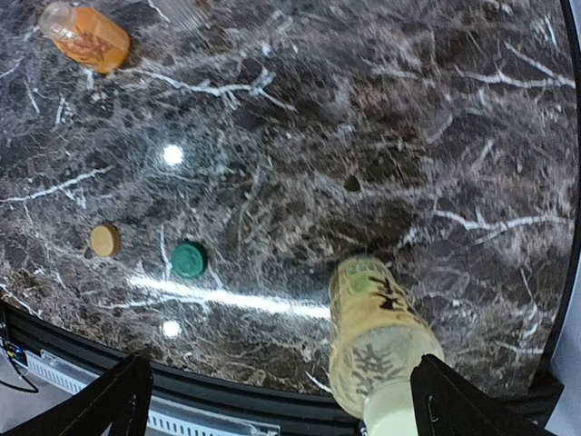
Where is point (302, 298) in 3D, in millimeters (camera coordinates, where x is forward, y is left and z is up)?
(314, -21, -82)

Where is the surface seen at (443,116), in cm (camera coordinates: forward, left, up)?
(27.8, -16.6, 10.5)

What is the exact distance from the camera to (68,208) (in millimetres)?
346

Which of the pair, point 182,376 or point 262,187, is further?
point 182,376

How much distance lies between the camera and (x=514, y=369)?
0.940 feet

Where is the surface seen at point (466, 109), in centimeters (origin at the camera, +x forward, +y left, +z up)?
(27.4, -19.3, 11.5)

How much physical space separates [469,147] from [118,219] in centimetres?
40.0

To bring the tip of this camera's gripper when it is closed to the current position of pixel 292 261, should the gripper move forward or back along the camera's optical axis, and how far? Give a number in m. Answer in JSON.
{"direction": "forward", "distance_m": 0.218}

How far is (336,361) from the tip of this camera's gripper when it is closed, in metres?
0.067

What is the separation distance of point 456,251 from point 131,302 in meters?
0.377

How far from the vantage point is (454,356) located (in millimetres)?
297

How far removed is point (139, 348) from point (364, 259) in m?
0.298

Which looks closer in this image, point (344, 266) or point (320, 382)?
point (344, 266)

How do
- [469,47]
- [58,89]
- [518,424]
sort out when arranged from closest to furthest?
[518,424], [469,47], [58,89]

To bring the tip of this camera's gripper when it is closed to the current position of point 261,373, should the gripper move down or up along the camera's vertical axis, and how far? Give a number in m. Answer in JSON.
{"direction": "down", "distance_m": 0.126}

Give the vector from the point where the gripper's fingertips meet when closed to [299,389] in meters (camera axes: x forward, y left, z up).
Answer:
(0.230, -0.020, -0.145)

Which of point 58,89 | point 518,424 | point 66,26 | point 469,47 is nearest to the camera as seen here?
point 518,424

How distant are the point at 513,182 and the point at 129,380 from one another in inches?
14.44

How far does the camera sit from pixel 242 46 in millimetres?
299

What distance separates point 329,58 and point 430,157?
0.471 ft

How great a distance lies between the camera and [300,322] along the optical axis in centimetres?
31.6

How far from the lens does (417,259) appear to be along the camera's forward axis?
11.60 inches

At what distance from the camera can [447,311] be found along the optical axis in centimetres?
29.4

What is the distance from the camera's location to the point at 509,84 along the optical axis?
262mm

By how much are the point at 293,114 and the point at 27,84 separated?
429 millimetres

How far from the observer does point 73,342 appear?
1.204 ft

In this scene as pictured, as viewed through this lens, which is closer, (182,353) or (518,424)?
(518,424)
